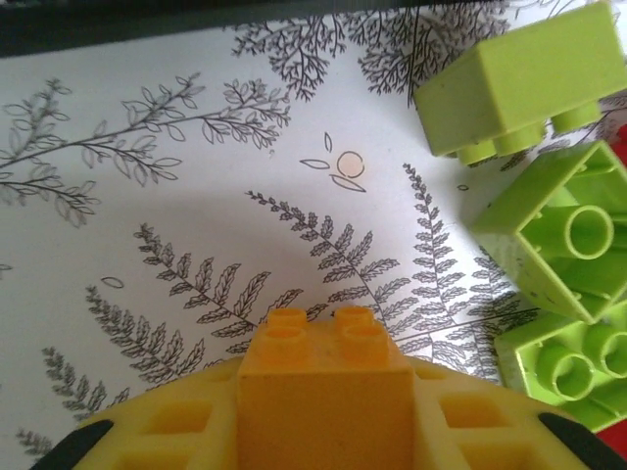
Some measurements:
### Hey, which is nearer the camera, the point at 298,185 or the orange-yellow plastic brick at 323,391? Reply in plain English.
Comparing the point at 298,185 and the orange-yellow plastic brick at 323,391, the smaller distance from the camera belongs to the orange-yellow plastic brick at 323,391.

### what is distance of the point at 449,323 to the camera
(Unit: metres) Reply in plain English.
The point at 449,323 has a depth from the camera of 0.110 metres.

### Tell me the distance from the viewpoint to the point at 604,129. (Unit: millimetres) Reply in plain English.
Looking through the camera, the point at 604,129 is about 116 millimetres away.

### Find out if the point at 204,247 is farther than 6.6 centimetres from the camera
yes

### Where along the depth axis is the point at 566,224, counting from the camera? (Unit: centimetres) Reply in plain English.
The depth of the point at 566,224 is 9.0 centimetres.

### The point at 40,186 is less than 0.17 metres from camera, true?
yes

